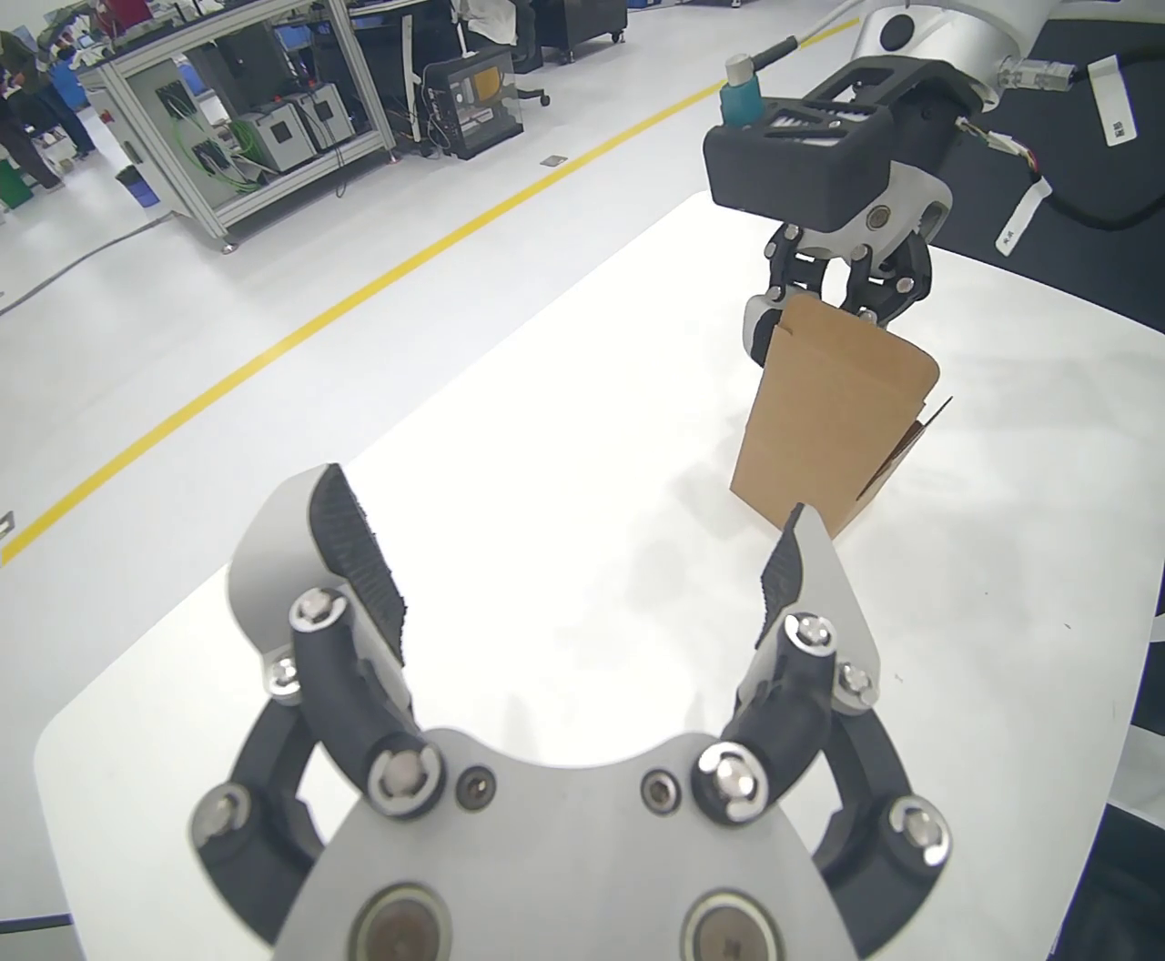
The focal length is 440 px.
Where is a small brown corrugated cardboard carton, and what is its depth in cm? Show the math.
Position in the image: (843, 391)
Edges: (757, 393), (902, 460)
Apparent size = sqrt((902 - 757)^2 + (460 - 393)^2) = 160 px
Real size: about 8.6 cm
Depth = focal length * real size / apparent size = 440 * 8.6 / 160 = 23.6 cm
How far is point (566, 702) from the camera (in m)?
0.292
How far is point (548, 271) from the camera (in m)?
1.720
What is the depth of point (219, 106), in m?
2.477
